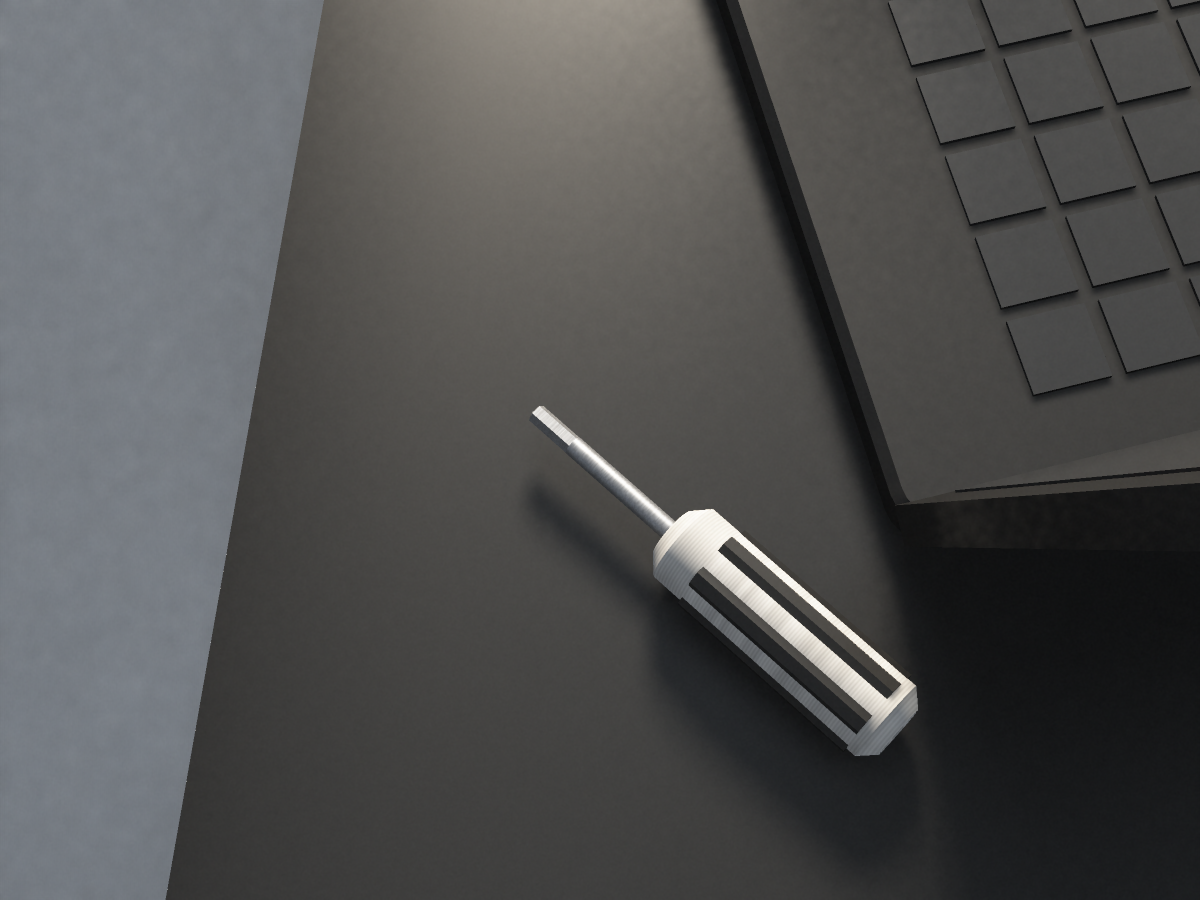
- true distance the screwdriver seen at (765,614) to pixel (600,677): 3.5 centimetres
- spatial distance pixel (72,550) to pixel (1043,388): 18.7 centimetres
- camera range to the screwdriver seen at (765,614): 33.8 centimetres
